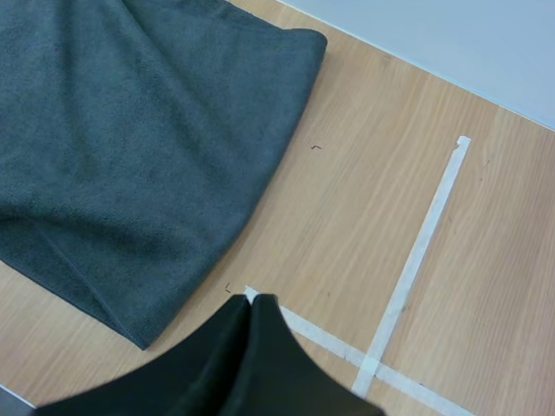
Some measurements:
- does the camera sit more than 24 centimetres from the point at <47, 163>
a) No b) Yes
- b
- how far is it the point at <271, 360> to the point at <468, 368>
a) 15.0 centimetres b) 10.6 centimetres c) 30.3 centimetres d) 21.3 centimetres
- c
- How much distance separates the camera from the point at <384, 15>?
a) 39.3 centimetres b) 27.1 centimetres c) 57.0 centimetres
- a
- So is the point at <271, 360> further from the camera than 14 centimetres, would you say?
a) No b) Yes
- a
- Relative to the camera, is the point at <540, 277> farther off than the point at <33, 43>?
a) No b) Yes
- a
- At what distance from the camera does the point at <468, 368> appear?
a) 13.1 centimetres b) 31.5 centimetres c) 48.8 centimetres d) 20.3 centimetres
- b
- Depth of the point at <529, 94> from the viewer?
a) 69.4 centimetres b) 37.9 centimetres c) 126.8 centimetres
- b
